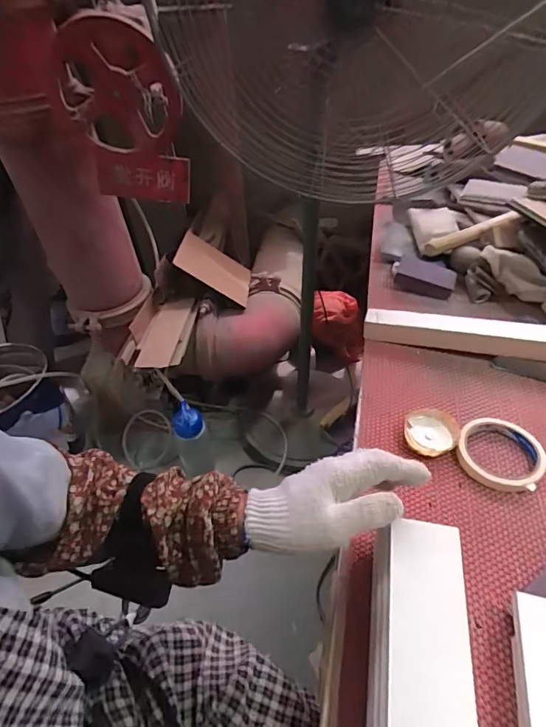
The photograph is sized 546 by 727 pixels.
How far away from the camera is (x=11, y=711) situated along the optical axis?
9.54 inches

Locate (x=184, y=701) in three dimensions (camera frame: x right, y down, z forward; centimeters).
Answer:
(-8.3, 31.7, 40.6)

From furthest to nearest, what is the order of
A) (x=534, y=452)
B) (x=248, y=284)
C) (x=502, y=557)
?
(x=248, y=284)
(x=534, y=452)
(x=502, y=557)

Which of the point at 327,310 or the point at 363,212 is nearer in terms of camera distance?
the point at 327,310

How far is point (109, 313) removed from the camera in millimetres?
1171

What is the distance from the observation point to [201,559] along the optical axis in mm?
371

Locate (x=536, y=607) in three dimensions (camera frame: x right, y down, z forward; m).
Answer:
(0.227, 0.210, 0.374)

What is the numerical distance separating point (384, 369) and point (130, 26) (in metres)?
0.69

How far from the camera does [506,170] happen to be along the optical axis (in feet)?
2.90

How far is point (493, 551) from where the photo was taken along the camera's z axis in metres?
0.45

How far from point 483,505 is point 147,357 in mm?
828

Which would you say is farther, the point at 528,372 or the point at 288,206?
the point at 288,206

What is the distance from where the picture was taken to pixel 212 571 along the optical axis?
37.2 centimetres

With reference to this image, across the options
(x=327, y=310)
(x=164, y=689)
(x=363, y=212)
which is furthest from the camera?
(x=363, y=212)

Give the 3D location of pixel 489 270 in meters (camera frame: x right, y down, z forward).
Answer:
(0.363, -0.157, 0.727)

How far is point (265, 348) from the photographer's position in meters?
1.27

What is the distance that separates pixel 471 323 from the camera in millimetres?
621

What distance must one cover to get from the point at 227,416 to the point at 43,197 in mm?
804

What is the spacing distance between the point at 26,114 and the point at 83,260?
1.221 feet

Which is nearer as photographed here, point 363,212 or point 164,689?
point 164,689

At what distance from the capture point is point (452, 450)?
0.51 m

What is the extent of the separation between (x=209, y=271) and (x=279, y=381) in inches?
17.84

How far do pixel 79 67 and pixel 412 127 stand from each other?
1.10 m
